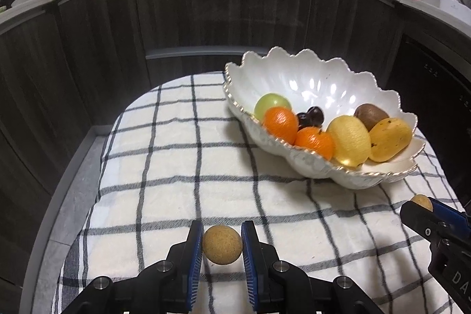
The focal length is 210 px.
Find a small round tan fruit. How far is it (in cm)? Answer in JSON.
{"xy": [222, 245], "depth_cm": 10.5}
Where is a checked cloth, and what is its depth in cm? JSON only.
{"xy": [162, 153], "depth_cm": 24.8}
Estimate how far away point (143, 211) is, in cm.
19.7
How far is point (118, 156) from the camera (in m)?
0.25
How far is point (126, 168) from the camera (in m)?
0.23
